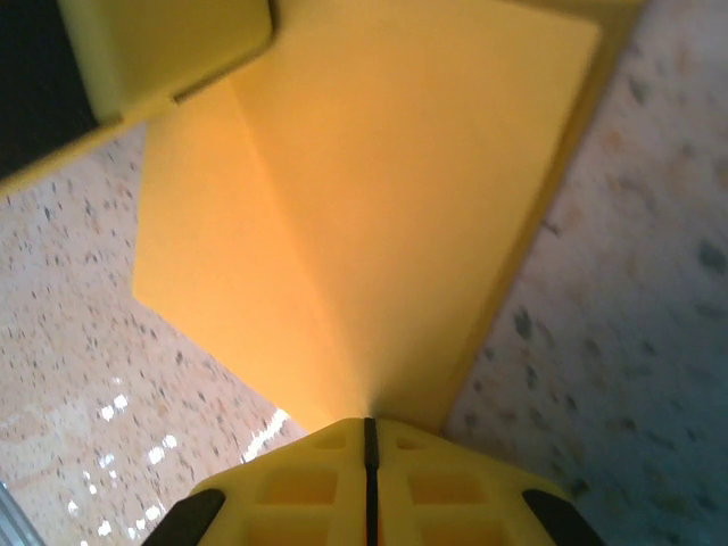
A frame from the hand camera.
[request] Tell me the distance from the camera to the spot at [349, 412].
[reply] About 97 mm.
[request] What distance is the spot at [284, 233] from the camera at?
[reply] About 95 mm.
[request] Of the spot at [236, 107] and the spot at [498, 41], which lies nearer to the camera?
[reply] The spot at [498, 41].
